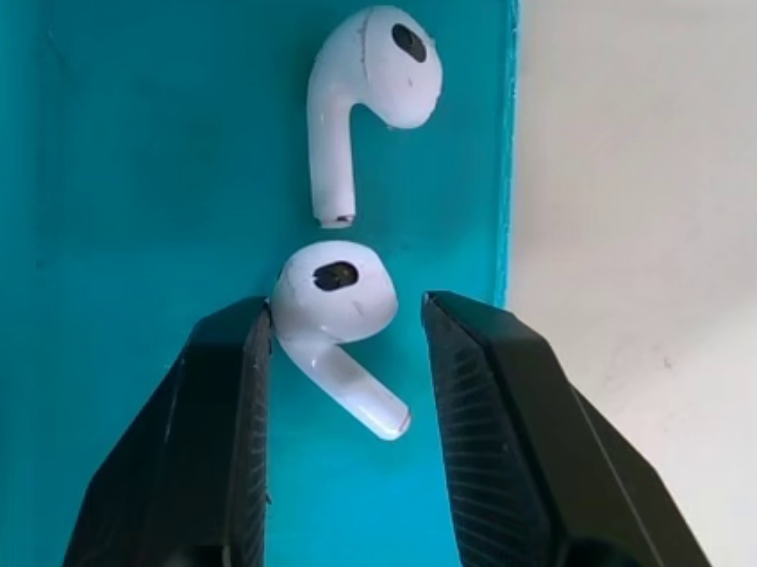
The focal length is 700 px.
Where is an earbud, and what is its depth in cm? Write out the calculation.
Pixel: (334, 296)
Edges: (327, 241), (345, 408)
Apparent span = √((345 - 327)² + (408 - 241)²) = 168 px
Real span ≈ 2.6 cm
Distance = focal length · real span / apparent span = 700 · 2.6 / 168 = 10.8 cm
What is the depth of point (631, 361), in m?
0.15
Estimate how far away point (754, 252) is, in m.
0.15
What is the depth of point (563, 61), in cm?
13.5
